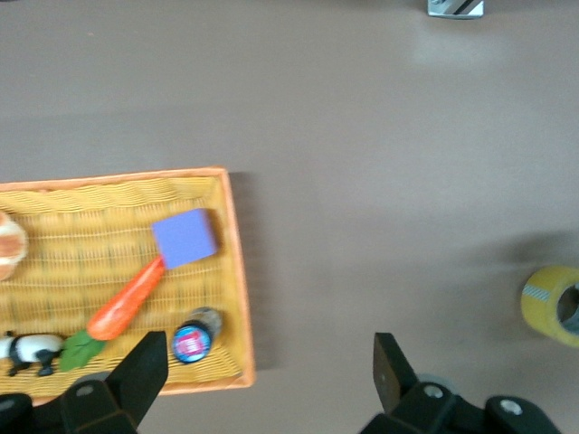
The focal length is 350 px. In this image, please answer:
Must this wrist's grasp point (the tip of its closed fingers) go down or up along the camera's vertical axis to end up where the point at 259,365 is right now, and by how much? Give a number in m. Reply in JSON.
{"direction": "down", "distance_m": 0.149}

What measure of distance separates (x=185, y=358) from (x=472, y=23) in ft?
1.99

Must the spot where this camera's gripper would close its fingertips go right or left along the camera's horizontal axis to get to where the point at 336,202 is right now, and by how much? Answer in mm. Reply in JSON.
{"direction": "right", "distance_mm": 75}

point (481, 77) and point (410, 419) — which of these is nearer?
point (410, 419)

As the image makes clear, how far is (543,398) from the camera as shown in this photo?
53.6 centimetres

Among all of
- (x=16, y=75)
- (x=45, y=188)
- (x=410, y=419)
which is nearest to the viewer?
(x=410, y=419)

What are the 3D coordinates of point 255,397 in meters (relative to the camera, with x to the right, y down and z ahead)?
(-0.054, 0.259, 0.512)

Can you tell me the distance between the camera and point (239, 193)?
50.0 centimetres

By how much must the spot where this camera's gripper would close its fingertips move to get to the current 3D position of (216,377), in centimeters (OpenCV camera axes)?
(-8.9, 14.2, 29.1)

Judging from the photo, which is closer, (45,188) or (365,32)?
(45,188)

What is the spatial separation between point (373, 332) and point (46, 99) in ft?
1.87

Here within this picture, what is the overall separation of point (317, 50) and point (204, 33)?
162 millimetres

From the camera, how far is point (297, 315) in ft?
1.68

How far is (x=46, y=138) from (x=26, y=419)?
1.645 feet

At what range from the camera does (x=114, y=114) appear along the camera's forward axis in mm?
488

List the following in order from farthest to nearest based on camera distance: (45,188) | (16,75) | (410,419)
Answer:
(16,75), (45,188), (410,419)

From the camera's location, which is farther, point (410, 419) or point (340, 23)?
point (340, 23)

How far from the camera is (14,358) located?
1.509 feet

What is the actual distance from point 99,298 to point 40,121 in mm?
261

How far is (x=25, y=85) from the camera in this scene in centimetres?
48.1

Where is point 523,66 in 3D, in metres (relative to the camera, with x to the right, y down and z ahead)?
(0.343, -0.230, 0.516)

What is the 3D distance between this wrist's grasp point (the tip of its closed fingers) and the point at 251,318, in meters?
0.35

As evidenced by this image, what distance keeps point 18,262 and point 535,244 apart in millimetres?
751

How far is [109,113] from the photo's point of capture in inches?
19.20

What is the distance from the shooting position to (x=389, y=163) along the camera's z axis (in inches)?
20.11

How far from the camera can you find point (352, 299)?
0.52 m

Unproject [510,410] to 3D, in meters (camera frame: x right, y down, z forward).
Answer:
(0.058, 0.051, 0.093)
